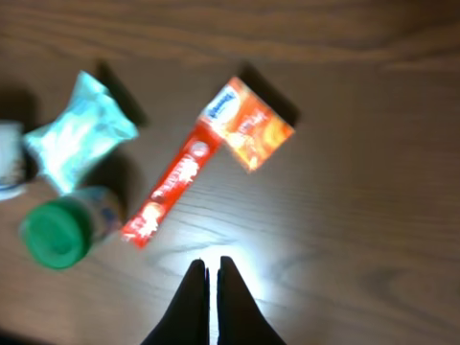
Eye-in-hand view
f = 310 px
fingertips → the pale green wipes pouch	283 millimetres.
